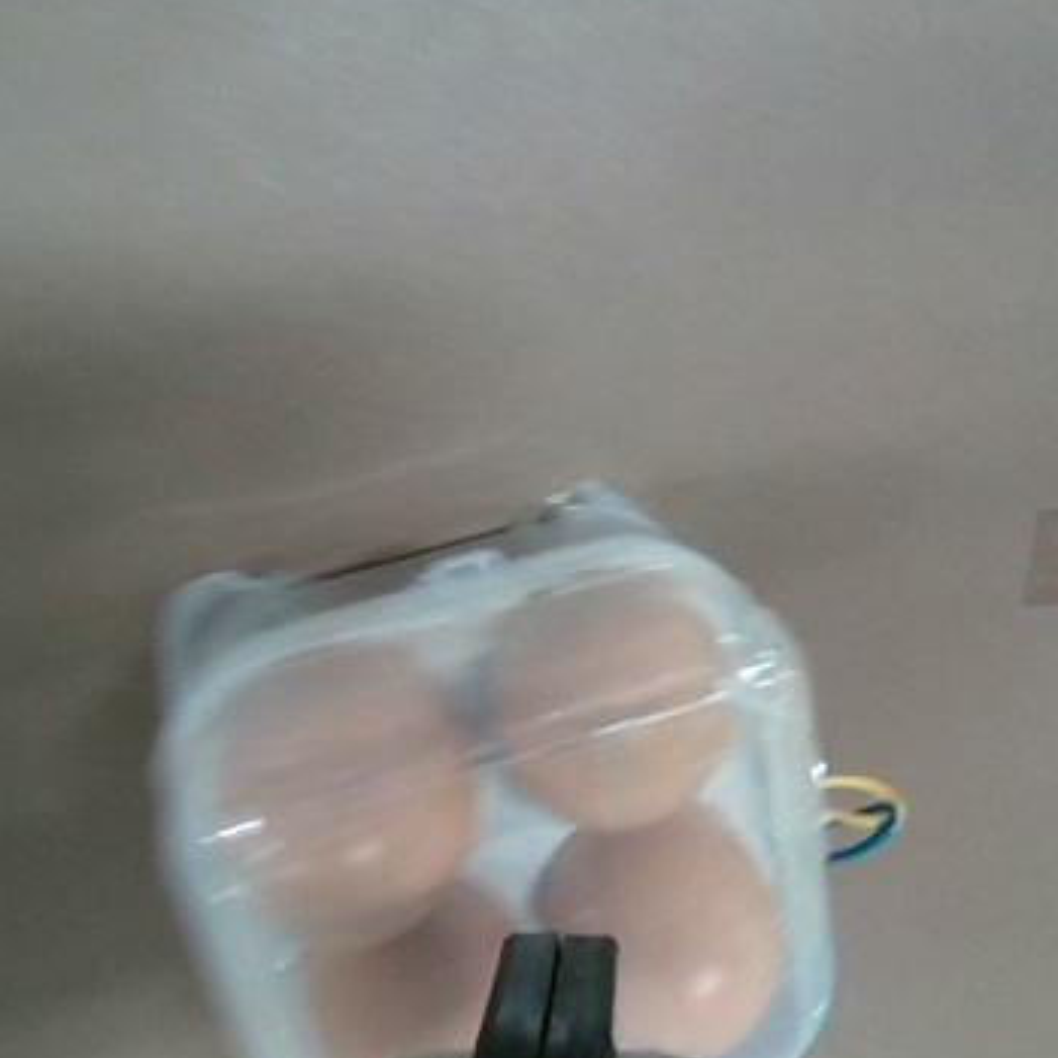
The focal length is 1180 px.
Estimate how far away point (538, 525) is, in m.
0.224
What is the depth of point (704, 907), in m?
0.203
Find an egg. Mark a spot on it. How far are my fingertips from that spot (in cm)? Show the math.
Where the fingertips would meet: pixel (560, 1003), depth ≈ 16.4 cm
Egg: pixel (607, 674), depth ≈ 18.1 cm
Ahead = object depth - fingertip depth = 18.1 - 16.4 = 1.7 cm
Right of the fingertips ≈ 0.6 cm
Down from the fingertips ≈ -4.5 cm
Total distance = sqrt(ahead^2 + right^2 + down^2) = sqrt(1.7^2 + 0.6^2 + (-4.5)^2) = 4.8 cm
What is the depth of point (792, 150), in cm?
22.5
